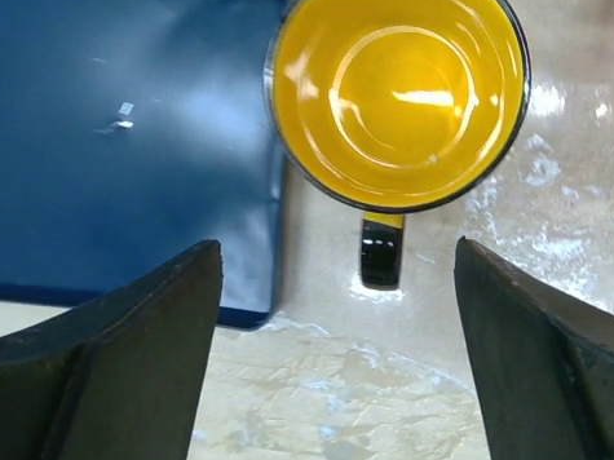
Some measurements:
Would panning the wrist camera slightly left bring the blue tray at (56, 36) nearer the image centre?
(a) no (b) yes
(b) yes

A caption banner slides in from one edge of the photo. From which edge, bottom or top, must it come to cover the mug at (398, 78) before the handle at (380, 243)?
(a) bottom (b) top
(b) top

